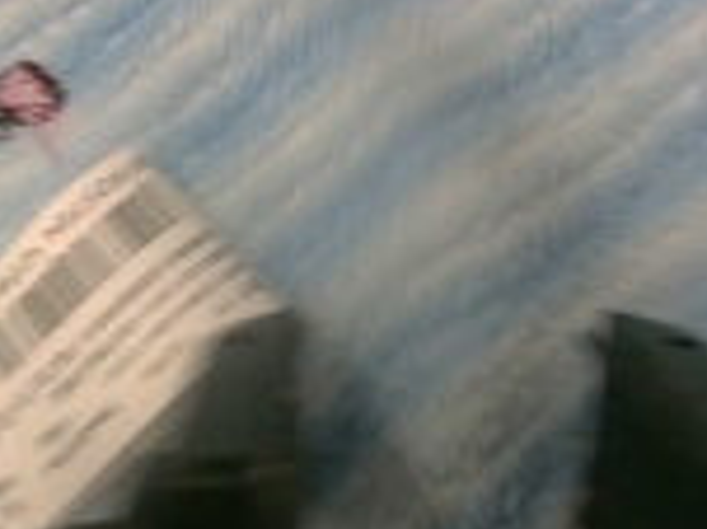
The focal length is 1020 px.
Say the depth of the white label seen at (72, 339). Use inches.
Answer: 4.6 in or so.
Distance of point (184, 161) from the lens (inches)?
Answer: It's roughly 4.9 in from the lens.
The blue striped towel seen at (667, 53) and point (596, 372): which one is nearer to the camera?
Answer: Point (596, 372) is nearer the lens.
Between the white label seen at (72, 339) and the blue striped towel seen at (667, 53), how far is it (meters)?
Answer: Somewhere around 0.081 m.
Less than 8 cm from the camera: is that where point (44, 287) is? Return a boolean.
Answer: false
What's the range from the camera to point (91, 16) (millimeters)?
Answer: I'd say 131 mm.
